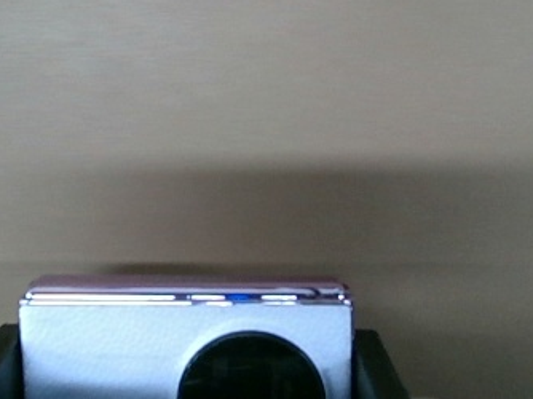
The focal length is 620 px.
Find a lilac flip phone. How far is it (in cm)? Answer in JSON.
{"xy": [187, 396], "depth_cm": 13.5}
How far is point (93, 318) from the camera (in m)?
0.136
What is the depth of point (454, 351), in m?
0.180
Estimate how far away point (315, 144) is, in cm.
17.8
